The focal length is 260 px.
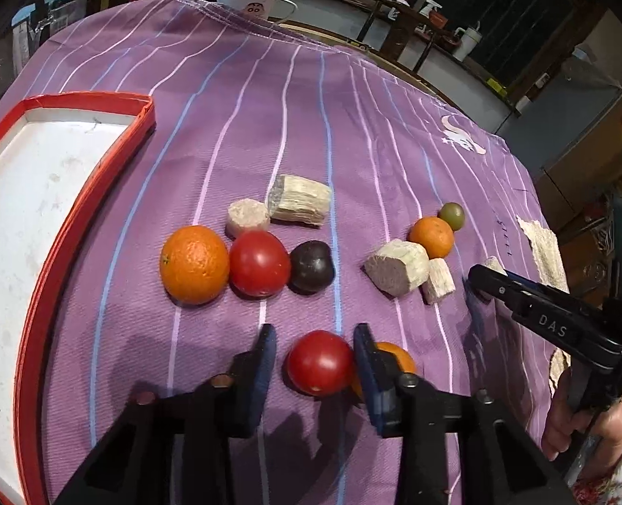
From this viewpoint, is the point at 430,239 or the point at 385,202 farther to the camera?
the point at 385,202

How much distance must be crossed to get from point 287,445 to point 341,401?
0.037 m

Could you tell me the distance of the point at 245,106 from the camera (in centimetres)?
20.4

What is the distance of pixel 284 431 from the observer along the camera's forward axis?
0.103m

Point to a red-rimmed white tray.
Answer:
[37,300]

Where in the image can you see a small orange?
[403, 359]

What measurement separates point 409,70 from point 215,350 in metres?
0.978

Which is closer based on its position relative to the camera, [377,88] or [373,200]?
[373,200]

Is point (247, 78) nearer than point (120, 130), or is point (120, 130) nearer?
point (120, 130)

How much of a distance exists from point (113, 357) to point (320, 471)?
117 mm

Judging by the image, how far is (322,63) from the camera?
0.985 feet

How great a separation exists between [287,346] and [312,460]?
2.48 inches

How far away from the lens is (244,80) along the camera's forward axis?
0.758 feet

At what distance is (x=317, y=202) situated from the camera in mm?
153

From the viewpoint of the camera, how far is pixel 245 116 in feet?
0.643

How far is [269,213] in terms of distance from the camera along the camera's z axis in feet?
0.503

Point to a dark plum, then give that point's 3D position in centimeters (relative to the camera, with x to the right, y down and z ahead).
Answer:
(312, 267), at (0.1, 0.8, 13.2)

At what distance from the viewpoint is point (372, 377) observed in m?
0.080

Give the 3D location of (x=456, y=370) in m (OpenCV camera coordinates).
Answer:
(0.104, 0.083, 0.150)

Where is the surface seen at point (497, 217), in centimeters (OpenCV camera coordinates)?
(24.6, -5.0, 27.8)

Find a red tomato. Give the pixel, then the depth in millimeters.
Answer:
[319,362], 102 millimeters
